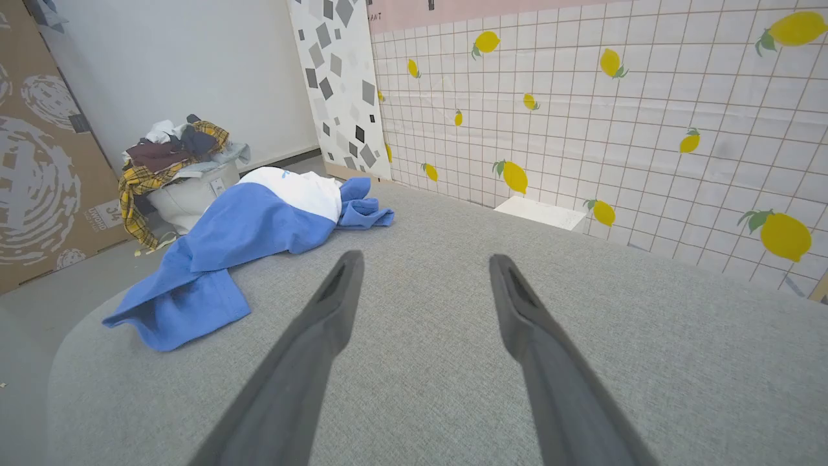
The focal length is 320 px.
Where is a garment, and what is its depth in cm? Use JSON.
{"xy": [274, 215], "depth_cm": 38.2}
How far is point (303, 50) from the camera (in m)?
1.42
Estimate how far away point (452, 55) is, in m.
0.93
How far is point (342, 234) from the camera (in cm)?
41.7
